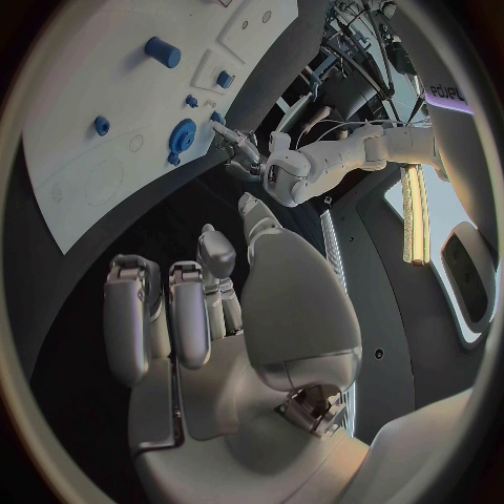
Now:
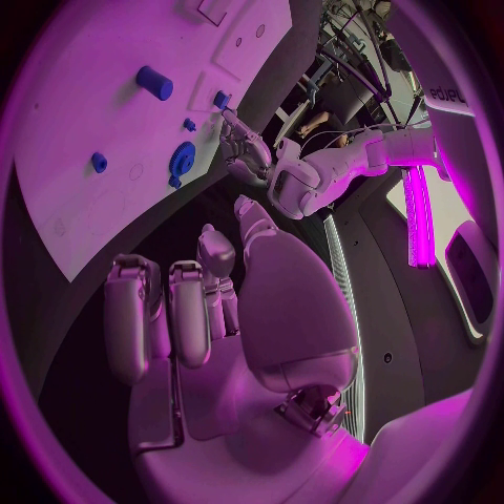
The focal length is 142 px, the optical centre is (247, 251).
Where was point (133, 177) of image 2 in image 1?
[133, 149]
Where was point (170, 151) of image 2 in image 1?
[171, 126]
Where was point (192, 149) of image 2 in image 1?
[193, 127]
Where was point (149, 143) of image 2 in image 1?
[151, 115]
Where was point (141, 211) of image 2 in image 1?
[138, 186]
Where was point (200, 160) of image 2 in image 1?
[199, 139]
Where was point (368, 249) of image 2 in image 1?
[363, 246]
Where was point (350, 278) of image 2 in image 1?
[344, 274]
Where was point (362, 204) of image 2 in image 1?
[360, 201]
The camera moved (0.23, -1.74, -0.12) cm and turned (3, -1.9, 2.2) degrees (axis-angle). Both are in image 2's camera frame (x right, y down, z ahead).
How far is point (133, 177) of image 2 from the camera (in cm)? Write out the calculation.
Same point in image 1: (133, 149)
Lens distortion: too large to triangulate
Depth by eye ≈ 15.0 cm
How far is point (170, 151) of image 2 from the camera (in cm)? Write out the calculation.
Same point in image 1: (171, 126)
Lens distortion: too large to triangulate
Depth by eye ≈ 19.2 cm
